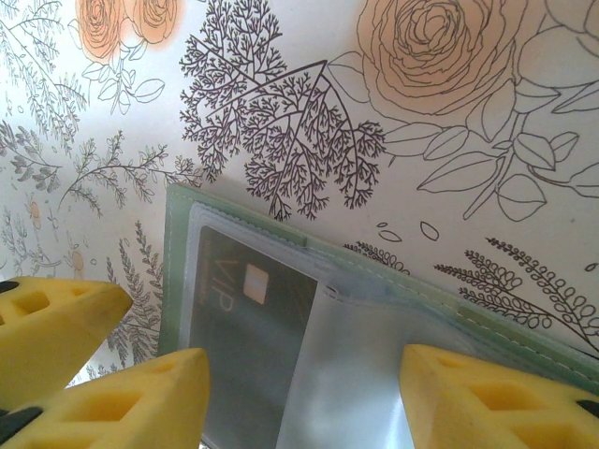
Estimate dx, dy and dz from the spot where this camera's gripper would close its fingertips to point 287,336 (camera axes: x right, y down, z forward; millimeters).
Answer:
(-6, -1, 19)

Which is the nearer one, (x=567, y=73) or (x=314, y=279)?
(x=567, y=73)

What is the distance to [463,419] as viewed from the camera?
61 mm

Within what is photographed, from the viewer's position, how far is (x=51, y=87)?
19.2 cm

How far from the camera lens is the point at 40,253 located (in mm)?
237

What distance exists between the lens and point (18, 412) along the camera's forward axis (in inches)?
2.48

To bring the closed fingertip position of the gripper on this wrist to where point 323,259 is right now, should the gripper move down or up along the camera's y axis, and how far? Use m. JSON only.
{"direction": "up", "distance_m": 0.026}

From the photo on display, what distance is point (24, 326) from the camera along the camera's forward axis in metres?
0.12

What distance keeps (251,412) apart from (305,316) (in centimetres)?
4.8

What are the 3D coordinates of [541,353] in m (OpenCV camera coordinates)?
(0.052, 0.028, 0.078)

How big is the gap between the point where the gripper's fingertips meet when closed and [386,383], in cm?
2.4

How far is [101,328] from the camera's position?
0.14 meters

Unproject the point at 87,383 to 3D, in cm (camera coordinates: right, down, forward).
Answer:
(-4.3, 3.2, 7.2)

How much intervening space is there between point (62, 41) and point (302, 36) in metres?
0.15

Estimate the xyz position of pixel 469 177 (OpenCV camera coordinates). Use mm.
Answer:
(37, -11, 82)

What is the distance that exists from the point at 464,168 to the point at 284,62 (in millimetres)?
59

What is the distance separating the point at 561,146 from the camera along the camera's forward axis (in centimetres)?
7.1

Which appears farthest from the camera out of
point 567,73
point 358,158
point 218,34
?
point 218,34

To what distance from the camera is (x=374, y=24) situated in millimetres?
88

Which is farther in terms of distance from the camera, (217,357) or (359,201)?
(217,357)

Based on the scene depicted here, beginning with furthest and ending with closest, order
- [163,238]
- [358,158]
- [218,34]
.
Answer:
[163,238]
[218,34]
[358,158]

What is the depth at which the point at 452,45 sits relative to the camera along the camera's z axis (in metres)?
0.08

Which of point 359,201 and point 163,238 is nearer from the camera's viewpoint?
point 359,201

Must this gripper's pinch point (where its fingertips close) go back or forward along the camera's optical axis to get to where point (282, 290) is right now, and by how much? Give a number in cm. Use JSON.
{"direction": "forward", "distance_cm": 1.8}

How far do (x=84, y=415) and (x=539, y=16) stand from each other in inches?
4.50

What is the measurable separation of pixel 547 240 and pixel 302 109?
6.9 centimetres

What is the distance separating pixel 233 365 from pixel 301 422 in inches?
1.24
